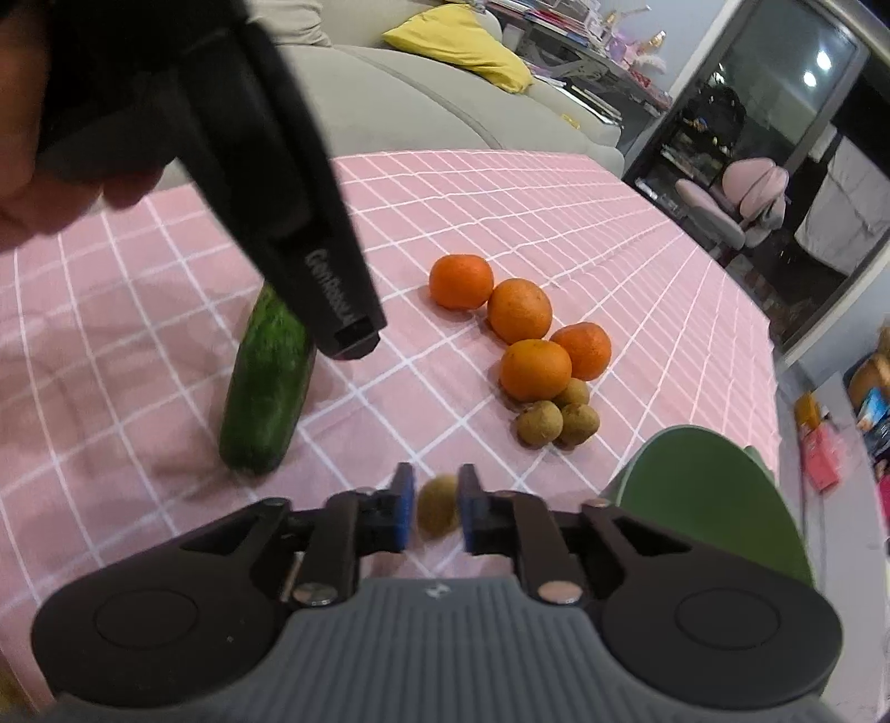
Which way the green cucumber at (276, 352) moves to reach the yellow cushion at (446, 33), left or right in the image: right.
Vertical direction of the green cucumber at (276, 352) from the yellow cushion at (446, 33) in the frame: down
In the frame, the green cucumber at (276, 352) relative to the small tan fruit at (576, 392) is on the left.
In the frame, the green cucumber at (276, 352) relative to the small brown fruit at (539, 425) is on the left.
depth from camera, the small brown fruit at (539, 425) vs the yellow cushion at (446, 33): closer
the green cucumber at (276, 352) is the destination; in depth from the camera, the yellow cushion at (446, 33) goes closer
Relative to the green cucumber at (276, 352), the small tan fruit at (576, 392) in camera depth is farther.
